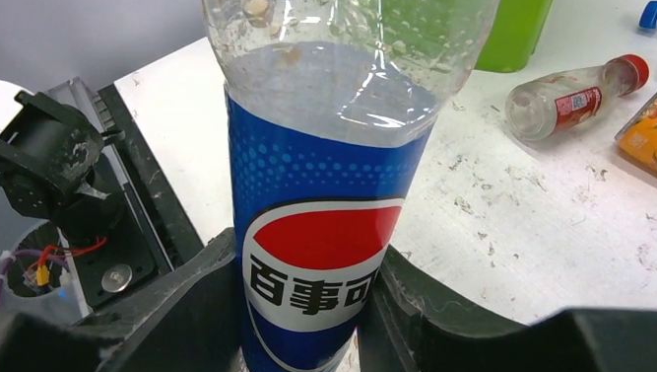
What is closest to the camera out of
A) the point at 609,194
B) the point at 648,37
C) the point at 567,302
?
the point at 567,302

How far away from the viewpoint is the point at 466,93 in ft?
1.659

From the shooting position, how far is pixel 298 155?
0.077 metres

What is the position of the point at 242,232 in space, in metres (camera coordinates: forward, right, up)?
(0.093, -0.019, -0.010)

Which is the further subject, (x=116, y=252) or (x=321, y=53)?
(x=116, y=252)

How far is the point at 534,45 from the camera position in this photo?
1.661 ft

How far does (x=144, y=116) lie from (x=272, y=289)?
20.79 inches

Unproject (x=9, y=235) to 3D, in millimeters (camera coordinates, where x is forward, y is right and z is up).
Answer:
(464, -362, -56)

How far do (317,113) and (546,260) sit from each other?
14.11 inches

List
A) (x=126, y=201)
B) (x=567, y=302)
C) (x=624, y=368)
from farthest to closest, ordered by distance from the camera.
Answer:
1. (x=126, y=201)
2. (x=567, y=302)
3. (x=624, y=368)

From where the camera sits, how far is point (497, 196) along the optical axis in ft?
1.359

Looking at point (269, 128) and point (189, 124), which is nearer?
point (269, 128)

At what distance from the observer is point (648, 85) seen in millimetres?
476

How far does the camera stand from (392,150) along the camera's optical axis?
0.077 meters

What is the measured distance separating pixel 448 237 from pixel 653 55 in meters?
0.346

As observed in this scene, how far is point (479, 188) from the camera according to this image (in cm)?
42.2

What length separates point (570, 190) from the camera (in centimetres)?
40.9

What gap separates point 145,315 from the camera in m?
0.073

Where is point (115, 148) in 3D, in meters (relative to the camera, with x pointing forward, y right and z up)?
(0.526, -0.268, 0.047)

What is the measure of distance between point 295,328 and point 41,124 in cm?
33.6

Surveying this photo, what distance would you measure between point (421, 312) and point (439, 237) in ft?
1.085

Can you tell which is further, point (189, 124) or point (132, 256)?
point (189, 124)
